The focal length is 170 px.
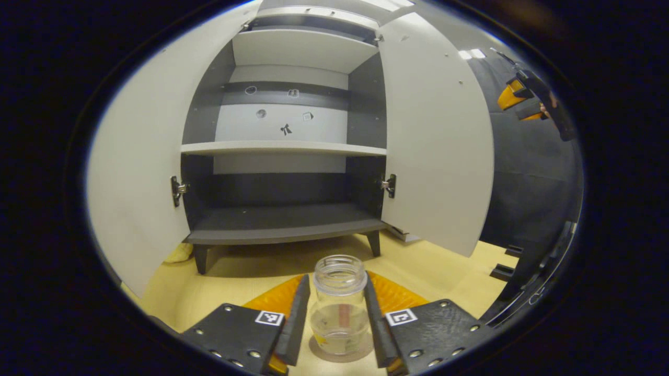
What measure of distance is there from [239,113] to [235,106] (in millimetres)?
42

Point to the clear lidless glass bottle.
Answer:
(339, 308)

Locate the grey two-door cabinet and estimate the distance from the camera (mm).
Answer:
(284,148), 316 mm

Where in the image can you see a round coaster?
(339, 356)

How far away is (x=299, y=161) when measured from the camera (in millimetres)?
612

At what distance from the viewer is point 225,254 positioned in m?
0.392

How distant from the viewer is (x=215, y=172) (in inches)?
19.41

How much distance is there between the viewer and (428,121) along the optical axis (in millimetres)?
290

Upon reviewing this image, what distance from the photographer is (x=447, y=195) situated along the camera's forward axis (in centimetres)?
26.8

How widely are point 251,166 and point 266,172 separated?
59mm

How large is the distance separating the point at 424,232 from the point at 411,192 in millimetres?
109

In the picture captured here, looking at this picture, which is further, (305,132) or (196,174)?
(305,132)

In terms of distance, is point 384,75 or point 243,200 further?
point 243,200

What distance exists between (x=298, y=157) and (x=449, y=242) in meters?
0.563

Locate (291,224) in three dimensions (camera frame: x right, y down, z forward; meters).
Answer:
(-0.111, 0.102, 0.424)

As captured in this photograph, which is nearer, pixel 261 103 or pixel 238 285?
pixel 238 285

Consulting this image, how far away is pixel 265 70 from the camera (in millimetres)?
470

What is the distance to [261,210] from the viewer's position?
0.518 m

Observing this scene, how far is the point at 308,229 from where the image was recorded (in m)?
0.404

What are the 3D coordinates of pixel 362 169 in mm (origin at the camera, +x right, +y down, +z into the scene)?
(97, -84, 561)
